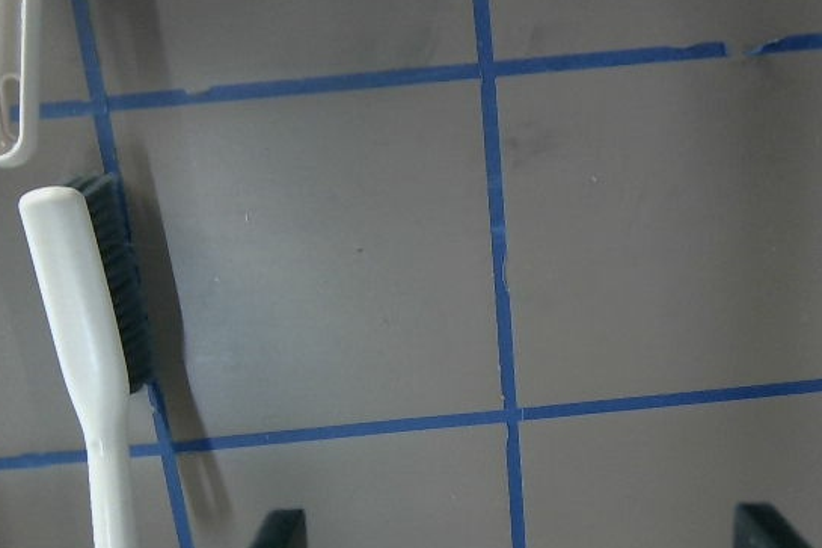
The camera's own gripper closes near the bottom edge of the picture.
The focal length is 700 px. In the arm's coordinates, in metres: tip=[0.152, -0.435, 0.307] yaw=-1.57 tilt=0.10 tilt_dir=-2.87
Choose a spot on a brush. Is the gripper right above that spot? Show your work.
Brush: at (74, 224)
Where the gripper would land: (471, 266)
Error right in the picture ≈ -0.227 m
Error up in the picture ≈ 0.040 m
Picture right, in the arm's axes = (cos(yaw), sin(yaw)) = (cos(-1.57), sin(-1.57)) = (0.001, -1.000)
Picture up, in the arm's axes = (-sin(yaw), cos(yaw)) = (1.000, 0.001)
Move = error right × picture right + error up × picture up = -0.227 × (0.001, -1.000) + 0.040 × (1.000, 0.001) = (0.040, 0.227) m
Goal = tip + move = (0.152, -0.435) + (0.040, 0.227) = (0.192, -0.208) m
Distance to move = √(0.040² + 0.227²) = 0.230 m
Lined up (within 0.02 m)? 0.230 ≥ 0.02, so no
